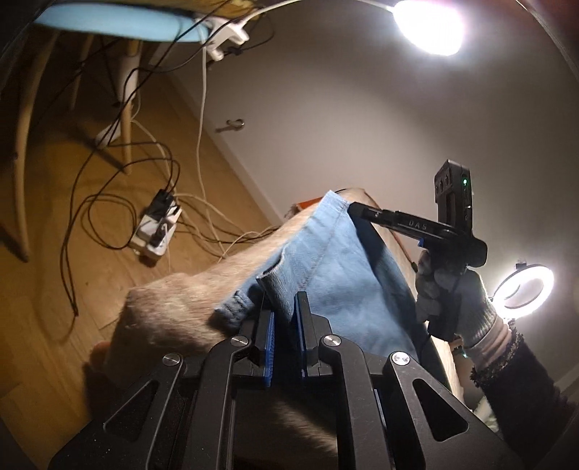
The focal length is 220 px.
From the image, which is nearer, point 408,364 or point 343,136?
point 408,364

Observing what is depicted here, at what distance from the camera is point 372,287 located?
20.7cm

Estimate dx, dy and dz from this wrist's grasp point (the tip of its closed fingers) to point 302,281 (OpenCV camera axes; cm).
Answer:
(1.1, -0.9, 1.3)

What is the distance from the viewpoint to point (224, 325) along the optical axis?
0.337 ft

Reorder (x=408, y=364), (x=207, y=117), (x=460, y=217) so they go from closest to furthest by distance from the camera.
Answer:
(x=408, y=364) → (x=460, y=217) → (x=207, y=117)

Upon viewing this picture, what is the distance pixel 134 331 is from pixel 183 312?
0.03 metres

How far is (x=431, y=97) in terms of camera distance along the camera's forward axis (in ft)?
1.40

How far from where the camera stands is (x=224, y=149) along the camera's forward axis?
0.76 metres

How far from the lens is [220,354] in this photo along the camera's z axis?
0.07 metres

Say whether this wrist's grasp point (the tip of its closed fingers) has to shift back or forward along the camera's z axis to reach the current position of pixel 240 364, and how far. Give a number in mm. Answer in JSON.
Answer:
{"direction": "back", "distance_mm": 59}

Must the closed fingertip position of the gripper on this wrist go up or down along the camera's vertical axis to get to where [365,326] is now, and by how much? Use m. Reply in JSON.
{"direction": "down", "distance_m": 0.036}

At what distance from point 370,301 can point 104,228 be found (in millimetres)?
475

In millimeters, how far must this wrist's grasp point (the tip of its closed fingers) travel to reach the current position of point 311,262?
42

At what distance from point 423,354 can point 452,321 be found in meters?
0.05

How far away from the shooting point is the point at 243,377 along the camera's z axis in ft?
0.22

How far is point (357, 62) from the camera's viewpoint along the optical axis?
1.580 ft

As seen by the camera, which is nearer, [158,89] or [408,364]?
[408,364]

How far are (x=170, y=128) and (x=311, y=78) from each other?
1.611ft

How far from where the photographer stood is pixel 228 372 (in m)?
0.06

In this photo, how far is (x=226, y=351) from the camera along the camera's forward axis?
74mm

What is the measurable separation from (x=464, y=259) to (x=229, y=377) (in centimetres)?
18.4

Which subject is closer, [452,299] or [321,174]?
[452,299]

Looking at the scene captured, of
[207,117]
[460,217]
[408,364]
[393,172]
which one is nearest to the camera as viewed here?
[408,364]

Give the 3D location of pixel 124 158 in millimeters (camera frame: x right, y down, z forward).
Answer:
(-373, -191, 390)

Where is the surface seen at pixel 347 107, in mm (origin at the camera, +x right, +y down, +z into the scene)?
(179, -387, 549)

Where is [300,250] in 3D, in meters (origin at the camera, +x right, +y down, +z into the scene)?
(0.010, 0.007, 0.161)

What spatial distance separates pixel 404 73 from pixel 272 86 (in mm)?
425
